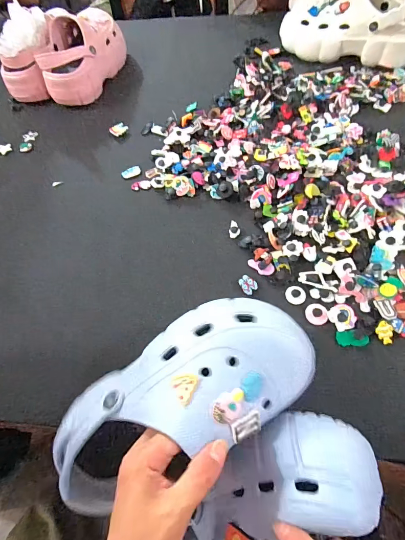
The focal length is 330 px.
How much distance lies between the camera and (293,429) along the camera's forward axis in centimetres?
27.1

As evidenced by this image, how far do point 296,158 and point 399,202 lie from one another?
6.33 inches

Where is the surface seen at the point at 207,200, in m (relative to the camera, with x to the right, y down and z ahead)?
(0.008, -0.108, 0.516)

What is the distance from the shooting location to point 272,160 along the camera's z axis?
1.700 ft

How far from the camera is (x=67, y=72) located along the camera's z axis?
635 mm

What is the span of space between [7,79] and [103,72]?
0.608 feet

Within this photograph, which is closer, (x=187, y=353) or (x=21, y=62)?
(x=187, y=353)

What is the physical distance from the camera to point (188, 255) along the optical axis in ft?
1.543

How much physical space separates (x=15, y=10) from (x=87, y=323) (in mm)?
593

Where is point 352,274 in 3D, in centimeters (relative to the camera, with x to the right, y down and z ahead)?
(18.4, 0.6, 40.6)

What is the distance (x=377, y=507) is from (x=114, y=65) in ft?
2.741

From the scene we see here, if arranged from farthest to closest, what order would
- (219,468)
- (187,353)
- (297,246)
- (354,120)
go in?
1. (354,120)
2. (297,246)
3. (187,353)
4. (219,468)

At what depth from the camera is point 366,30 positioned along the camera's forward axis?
0.621 m

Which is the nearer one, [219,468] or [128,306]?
[219,468]

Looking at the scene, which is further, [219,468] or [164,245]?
[164,245]

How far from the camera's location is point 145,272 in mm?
470

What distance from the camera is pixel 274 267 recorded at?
435mm

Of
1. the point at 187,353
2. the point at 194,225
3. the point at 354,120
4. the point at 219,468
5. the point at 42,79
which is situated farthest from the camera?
the point at 42,79

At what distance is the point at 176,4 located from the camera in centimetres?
118.9

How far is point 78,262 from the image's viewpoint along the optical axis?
0.476 m

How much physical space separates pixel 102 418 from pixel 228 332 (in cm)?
12.5

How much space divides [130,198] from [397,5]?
61.8 cm

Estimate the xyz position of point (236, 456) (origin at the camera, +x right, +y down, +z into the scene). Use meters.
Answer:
(0.031, 0.171, 0.301)
